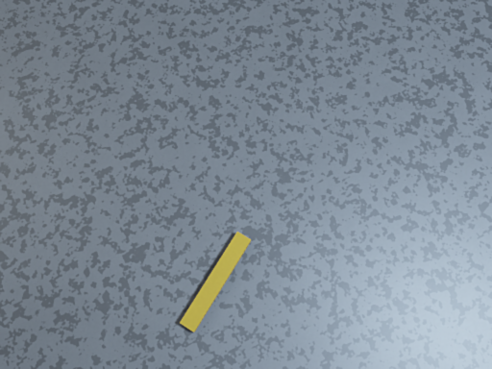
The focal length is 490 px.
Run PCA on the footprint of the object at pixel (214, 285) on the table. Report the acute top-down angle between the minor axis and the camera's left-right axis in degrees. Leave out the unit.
29

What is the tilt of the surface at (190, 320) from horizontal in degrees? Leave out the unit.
0

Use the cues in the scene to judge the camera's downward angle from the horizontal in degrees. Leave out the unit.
72

